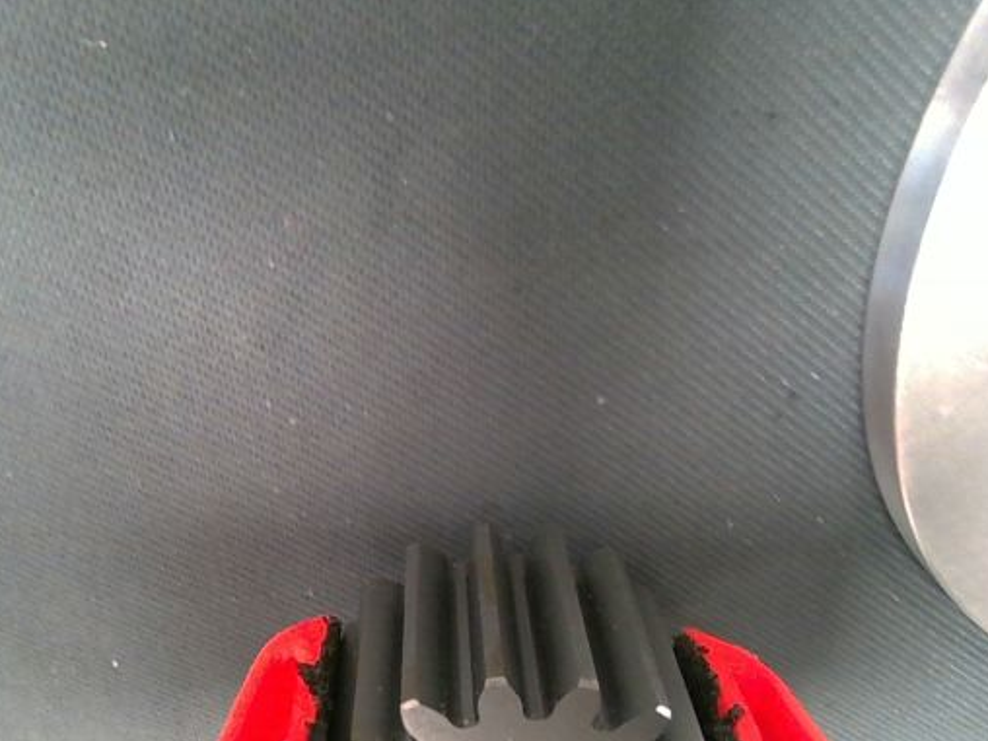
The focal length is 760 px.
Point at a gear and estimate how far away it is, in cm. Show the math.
Pixel: (520, 738)
Edge pixels: (333, 730), (690, 701)
Apparent size = √((690 − 333)² + (730 − 701)²) = 358 px
Physical size ≈ 3.8 cm
Distance = focal length × physical size / apparent size = 760 × 3.8 / 358 = 8.1 cm
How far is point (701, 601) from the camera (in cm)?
10.7
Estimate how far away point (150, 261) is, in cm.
7.9
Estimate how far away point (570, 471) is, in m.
0.095
